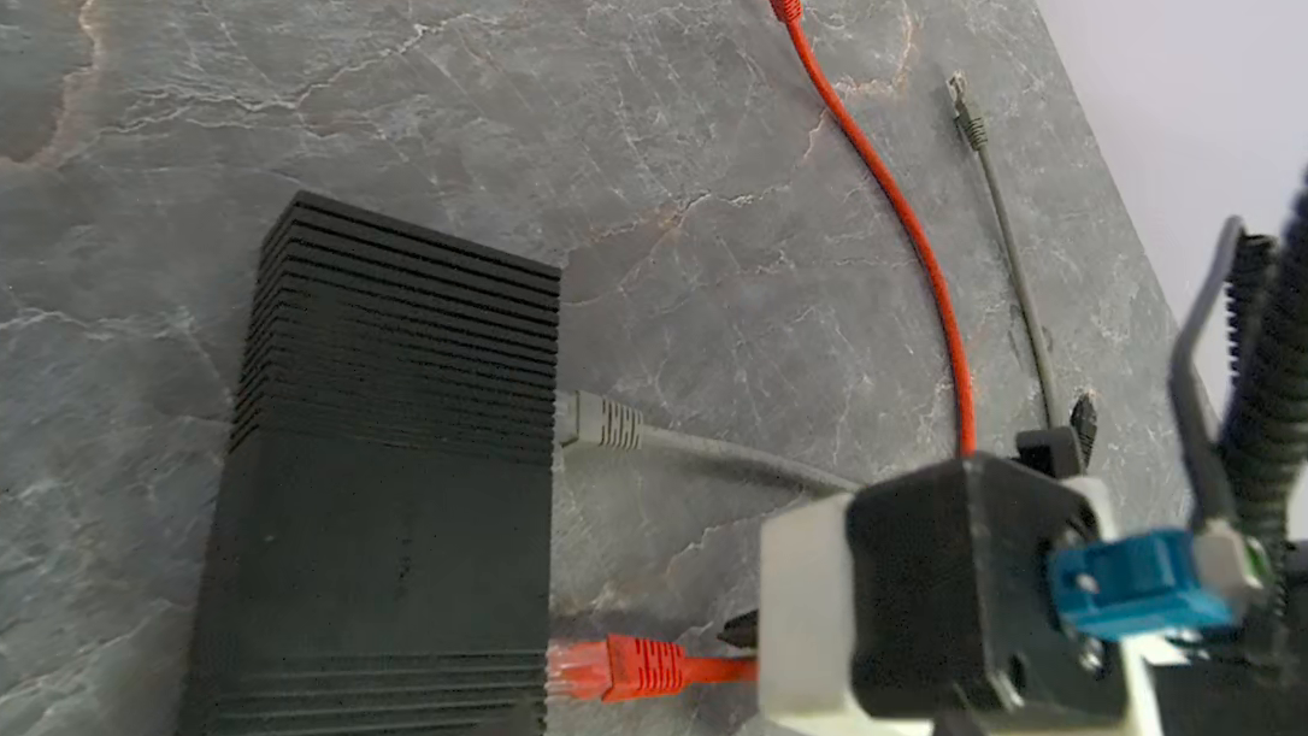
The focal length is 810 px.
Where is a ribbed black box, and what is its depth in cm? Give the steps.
Pixel: (377, 558)
Edge pixels: (198, 606), (543, 670)
Span in the image = √((543 - 198)² + (670 - 606)²) = 351 px
True span ≈ 6.7 cm
Distance = focal length · true span / span in the image = 810 · 6.7 / 351 = 15.5 cm
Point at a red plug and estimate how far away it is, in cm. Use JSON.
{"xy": [625, 667], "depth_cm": 21.1}
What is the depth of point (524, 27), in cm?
27.4
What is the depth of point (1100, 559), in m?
0.124
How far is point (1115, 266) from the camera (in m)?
0.558
